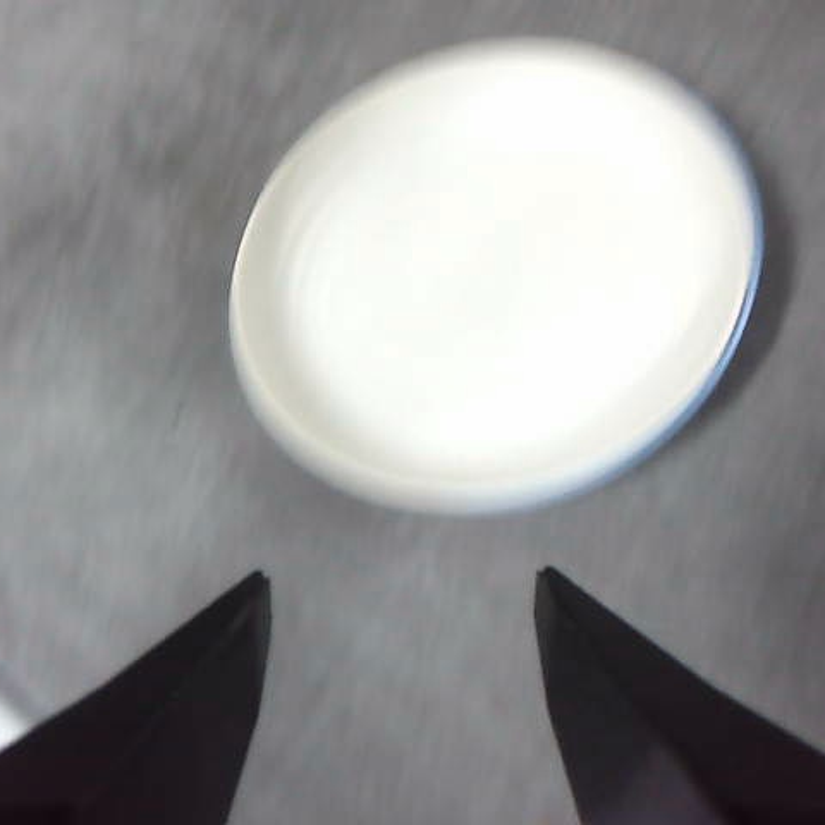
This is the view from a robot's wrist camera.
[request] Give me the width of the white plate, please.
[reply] Best guess: 8.3 inches.
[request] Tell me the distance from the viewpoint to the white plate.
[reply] 12.9 inches, roughly.
